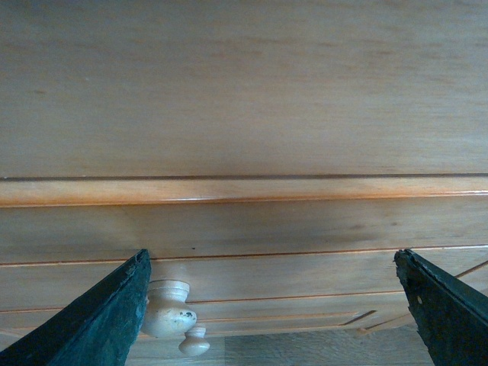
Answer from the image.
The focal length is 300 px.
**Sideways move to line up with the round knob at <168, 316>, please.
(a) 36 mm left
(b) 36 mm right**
a

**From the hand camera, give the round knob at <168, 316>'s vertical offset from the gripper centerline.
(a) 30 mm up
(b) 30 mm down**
b

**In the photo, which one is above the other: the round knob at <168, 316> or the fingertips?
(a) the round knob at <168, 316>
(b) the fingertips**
b

